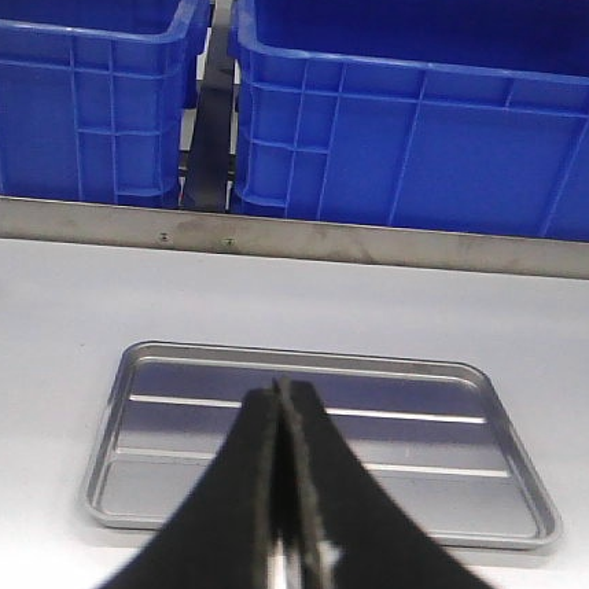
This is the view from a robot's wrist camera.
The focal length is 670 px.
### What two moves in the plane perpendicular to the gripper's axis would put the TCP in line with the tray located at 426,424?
Move the gripper 9.0cm right and 16.8cm down.

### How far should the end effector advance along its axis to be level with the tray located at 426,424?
24.7cm from the fingertips.

